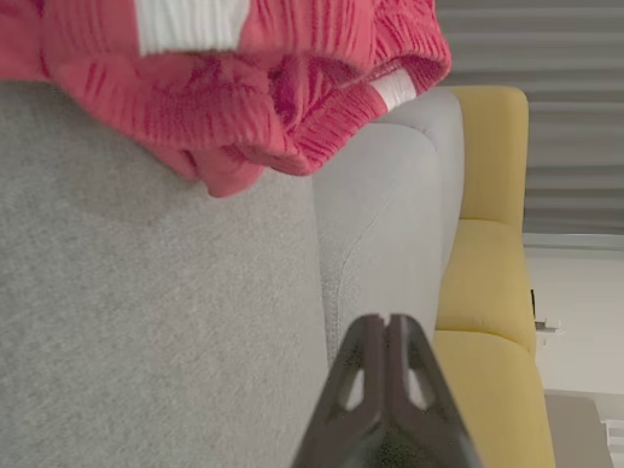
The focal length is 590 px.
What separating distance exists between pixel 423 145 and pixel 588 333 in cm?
135.3

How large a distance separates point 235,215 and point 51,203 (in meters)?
0.111

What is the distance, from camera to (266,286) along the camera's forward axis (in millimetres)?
304

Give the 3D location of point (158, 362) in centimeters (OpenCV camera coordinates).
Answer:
(-5.3, 4.5, 21.0)

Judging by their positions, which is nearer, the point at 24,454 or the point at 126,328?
the point at 24,454

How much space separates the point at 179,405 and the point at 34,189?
3.89 inches

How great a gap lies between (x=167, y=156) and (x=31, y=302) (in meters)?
0.070

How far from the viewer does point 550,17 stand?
327.4 cm

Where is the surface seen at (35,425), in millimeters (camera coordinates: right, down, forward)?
(-72, 50, 158)

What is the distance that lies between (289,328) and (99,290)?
168mm

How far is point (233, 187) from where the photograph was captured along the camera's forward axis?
220 millimetres

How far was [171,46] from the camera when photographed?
0.116 meters

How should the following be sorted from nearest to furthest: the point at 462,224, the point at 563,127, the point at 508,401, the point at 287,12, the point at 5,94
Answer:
1. the point at 287,12
2. the point at 5,94
3. the point at 508,401
4. the point at 462,224
5. the point at 563,127

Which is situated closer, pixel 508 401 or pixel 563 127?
pixel 508 401

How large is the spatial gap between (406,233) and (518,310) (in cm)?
105.3

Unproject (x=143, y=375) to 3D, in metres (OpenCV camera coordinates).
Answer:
(-0.056, 0.048, 0.202)

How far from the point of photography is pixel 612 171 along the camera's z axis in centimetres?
341.5

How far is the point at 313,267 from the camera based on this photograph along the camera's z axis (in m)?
0.407

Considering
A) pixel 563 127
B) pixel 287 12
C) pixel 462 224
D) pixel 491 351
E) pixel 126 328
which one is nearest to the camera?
pixel 287 12

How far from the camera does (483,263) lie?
2.235 meters

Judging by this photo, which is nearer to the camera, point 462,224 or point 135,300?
point 135,300

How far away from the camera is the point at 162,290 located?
0.702 ft

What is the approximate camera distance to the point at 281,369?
1.058 feet
